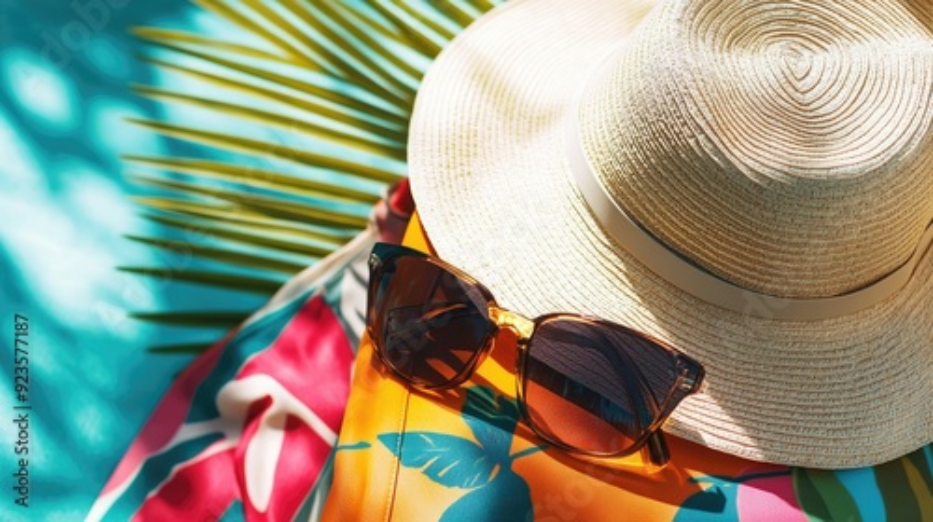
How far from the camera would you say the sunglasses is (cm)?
63.9 centimeters, roughly.

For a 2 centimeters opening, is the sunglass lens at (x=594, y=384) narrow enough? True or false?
False.

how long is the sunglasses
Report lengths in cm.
Roughly 13.2 centimeters.

